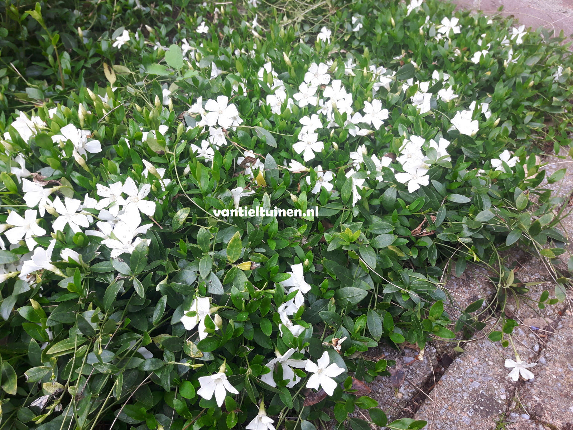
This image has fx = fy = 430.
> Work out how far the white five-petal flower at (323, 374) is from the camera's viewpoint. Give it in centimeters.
28.4
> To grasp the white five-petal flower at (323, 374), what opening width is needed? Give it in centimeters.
2.7
